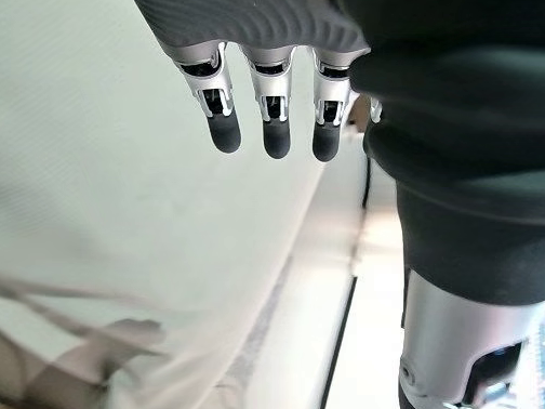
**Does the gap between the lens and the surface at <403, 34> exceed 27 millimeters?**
yes

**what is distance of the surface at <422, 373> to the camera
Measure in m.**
around 0.066 meters

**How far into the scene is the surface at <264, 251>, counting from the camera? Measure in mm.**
around 539 millimeters

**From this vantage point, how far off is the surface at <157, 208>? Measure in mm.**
around 366 millimeters

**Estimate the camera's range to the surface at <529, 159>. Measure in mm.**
around 46 millimeters

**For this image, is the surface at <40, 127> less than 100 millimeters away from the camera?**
no

